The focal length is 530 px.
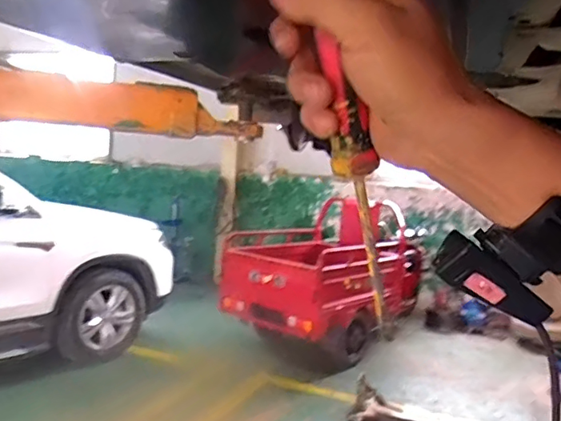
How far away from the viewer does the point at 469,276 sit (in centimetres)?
31.1

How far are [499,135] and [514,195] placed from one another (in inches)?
1.32

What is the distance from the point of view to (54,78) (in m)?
1.06

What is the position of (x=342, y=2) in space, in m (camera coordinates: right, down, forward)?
(0.030, -0.101, 0.258)

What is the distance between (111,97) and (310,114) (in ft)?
2.91

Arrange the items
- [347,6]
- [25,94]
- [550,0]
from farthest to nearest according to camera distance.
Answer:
1. [25,94]
2. [550,0]
3. [347,6]

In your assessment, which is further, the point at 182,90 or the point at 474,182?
the point at 182,90

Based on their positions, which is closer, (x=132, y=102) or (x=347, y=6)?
(x=347, y=6)

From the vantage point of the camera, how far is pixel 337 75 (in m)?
0.28

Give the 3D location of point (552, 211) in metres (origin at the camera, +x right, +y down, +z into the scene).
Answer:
(0.142, 0.001, 0.273)

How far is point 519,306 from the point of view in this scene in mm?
315

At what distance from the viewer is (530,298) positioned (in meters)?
0.31

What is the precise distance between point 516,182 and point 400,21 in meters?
0.10

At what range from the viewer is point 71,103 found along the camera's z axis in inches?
42.33

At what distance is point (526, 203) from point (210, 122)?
945 millimetres

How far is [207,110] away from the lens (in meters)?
1.15

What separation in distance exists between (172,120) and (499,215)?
3.045 feet

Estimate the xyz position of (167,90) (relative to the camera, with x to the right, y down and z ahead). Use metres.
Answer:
(-0.238, -0.253, 1.129)

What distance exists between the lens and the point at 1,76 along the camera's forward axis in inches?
40.43

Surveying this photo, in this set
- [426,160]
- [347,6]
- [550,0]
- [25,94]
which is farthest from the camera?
[25,94]

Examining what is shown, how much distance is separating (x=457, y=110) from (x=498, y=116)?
0.02m

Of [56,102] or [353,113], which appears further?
[56,102]

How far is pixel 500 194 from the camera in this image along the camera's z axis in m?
0.28
